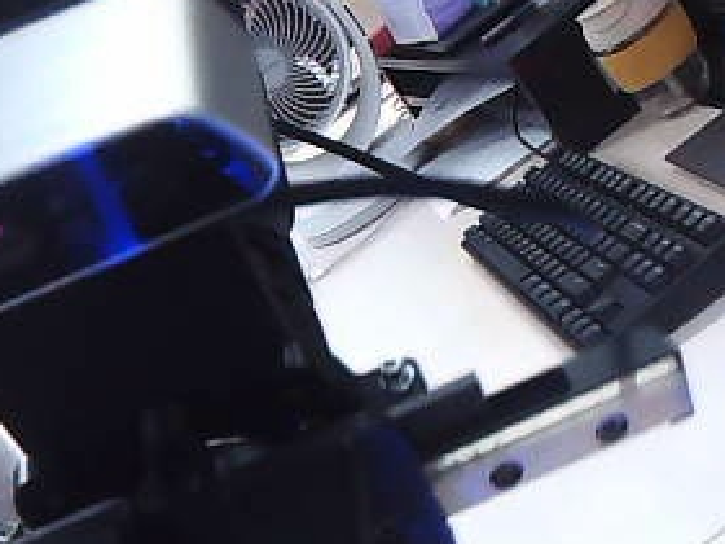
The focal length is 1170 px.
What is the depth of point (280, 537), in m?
0.18
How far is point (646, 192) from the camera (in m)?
0.87
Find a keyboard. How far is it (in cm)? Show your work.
Location: (646, 257)
Endpoints: (542, 318), (669, 191)
Size in the image = sqrt((669 - 542)^2 + (318 - 191)^2) = 180 px
Real size ≈ 12.7 cm
Depth = focal length * real size / size in the image = 1170 * 12.7 / 180 = 82.5 cm
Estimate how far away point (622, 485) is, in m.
0.68
